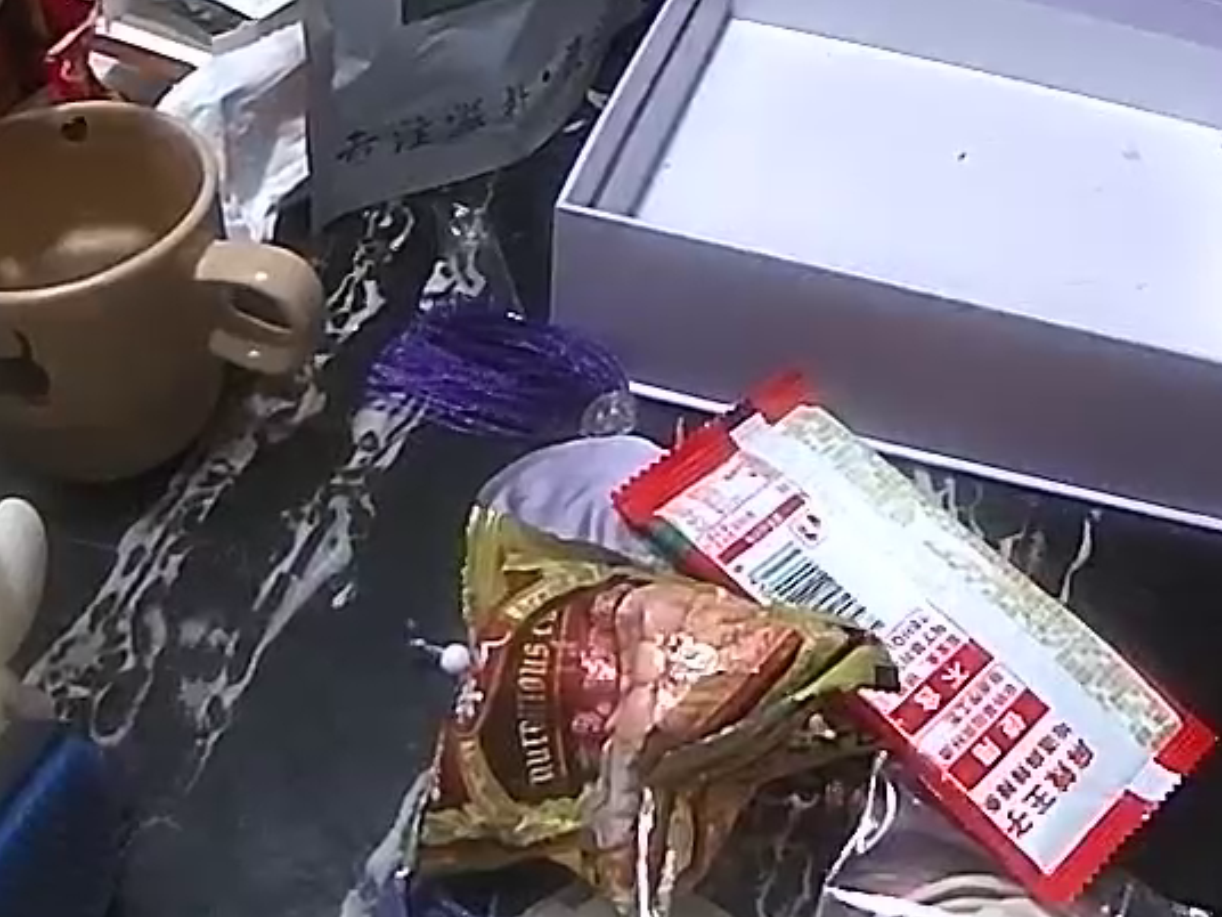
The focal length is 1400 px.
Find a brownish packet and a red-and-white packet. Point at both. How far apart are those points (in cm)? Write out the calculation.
Brownish packet: at (630, 703), depth: about 25.0 cm
Red-and-white packet: at (1033, 735), depth: about 28.1 cm
Offset in the image plane: about 8.6 cm
Depth offset = 28.1 - 25.0 = 3.1 cm
Straight-line distance = sqrt(offset in the image plane^2 + depth offset^2) = sqrt(8.6^2 + 3.1^2) = 9.1 cm
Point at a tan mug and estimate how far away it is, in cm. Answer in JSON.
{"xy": [85, 293], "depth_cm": 30.5}
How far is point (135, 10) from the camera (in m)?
0.434
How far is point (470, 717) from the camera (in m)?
0.267
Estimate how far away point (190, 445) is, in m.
0.371
